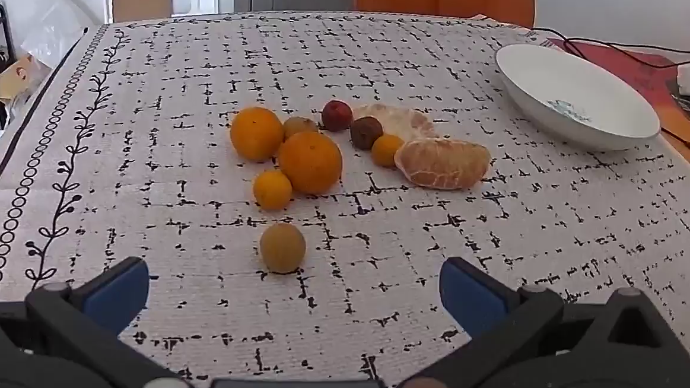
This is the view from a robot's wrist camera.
1. Once the picture is rotated 180 degrees, which would have the larger top-origin y pixel value, the brown round fruit at (365,131) or the small brownish-yellow round fruit at (282,248)?
the brown round fruit
2. After rotating the image 180 degrees, would the big orange at (308,158) be shown higher than the small brownish-yellow round fruit at (282,248)?
no
3. Suppose the small round yellow-orange fruit at (256,133) and the brown round fruit at (365,131) swapped spots. In the image, which side of the small round yellow-orange fruit at (256,133) would the brown round fruit at (365,131) then be on: left or right?
left
